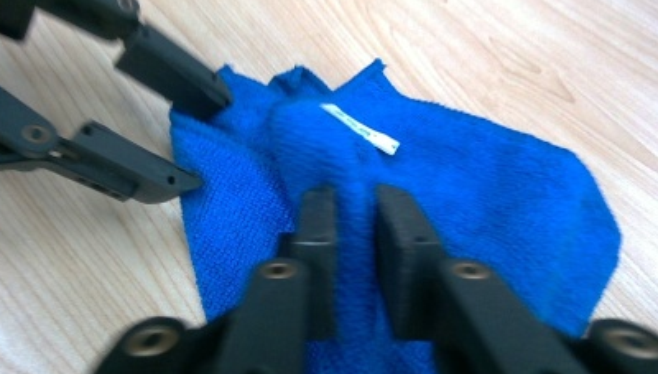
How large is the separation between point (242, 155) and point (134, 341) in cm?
8.0

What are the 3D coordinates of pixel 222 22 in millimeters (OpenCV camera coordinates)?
(-60, -93, 201)

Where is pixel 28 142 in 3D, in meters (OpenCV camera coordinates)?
(-0.077, -0.011, 0.090)

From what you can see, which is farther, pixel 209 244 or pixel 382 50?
pixel 382 50

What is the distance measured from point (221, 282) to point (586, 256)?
12.1cm

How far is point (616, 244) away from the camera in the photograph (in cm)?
12.7

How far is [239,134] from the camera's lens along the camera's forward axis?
0.457 ft

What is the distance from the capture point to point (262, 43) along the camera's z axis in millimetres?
197

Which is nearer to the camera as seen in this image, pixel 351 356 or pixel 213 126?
pixel 351 356

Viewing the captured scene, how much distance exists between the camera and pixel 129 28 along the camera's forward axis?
0.404ft

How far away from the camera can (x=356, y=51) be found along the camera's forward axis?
20.2cm

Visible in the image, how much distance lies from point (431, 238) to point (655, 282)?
0.153 m

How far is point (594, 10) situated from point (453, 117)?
192mm

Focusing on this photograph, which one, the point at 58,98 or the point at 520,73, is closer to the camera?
the point at 58,98

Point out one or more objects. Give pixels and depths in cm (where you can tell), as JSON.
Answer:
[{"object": "small white label", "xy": [359, 130]}, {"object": "blue cloth", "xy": [435, 198], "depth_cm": 12.5}]

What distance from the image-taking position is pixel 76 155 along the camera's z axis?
10.3 centimetres

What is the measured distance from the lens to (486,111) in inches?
7.62

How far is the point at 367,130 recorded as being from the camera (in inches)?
5.53
